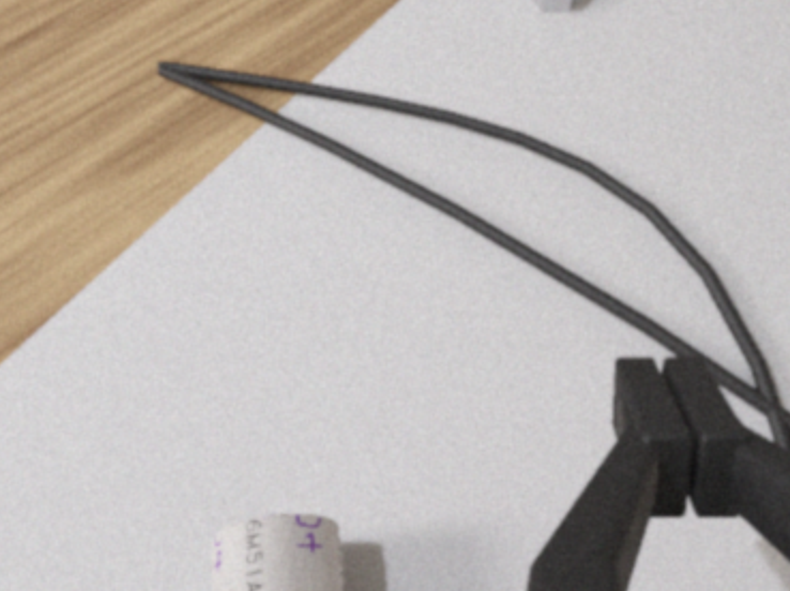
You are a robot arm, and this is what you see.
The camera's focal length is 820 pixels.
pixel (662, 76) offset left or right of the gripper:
1 inch to the right
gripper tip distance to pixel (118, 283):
6 inches
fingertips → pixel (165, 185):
7 inches
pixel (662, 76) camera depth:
10 inches
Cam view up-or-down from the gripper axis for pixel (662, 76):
Up
